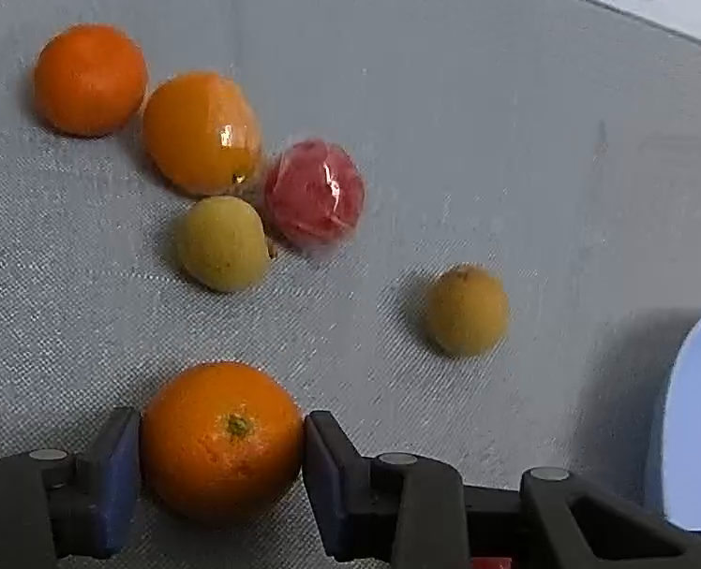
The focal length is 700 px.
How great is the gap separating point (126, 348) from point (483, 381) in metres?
0.110

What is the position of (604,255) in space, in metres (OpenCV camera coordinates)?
(0.107, -0.011, 0.279)

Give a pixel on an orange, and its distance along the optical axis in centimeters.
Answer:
(221, 441), 13.6 centimeters

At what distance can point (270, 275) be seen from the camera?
211mm

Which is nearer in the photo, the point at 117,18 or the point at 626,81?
the point at 117,18

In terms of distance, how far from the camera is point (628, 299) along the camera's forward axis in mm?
268

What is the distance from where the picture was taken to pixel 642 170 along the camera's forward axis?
0.327 metres

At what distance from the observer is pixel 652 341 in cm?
26.0

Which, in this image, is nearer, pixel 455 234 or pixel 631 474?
pixel 631 474

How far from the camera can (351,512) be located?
0.103m

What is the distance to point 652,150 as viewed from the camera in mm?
342

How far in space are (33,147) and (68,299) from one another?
0.059 m

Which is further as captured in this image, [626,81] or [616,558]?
[626,81]

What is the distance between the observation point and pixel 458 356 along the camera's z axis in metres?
0.220

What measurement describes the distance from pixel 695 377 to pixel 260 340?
0.535ft

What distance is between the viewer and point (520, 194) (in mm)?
280

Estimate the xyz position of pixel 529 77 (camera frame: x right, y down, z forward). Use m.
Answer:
(0.093, -0.103, 0.337)

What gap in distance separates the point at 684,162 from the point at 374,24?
18.5cm
